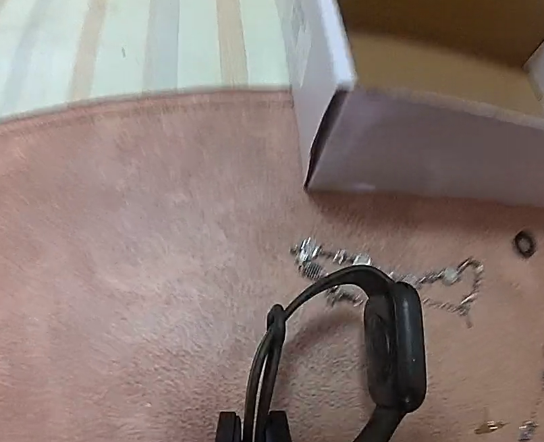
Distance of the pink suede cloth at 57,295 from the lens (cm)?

15.2cm

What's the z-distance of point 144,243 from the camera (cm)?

16.5cm

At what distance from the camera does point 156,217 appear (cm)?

17.0cm

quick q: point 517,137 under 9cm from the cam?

no

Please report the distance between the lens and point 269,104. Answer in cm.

19.9cm

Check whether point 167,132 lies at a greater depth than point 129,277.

yes

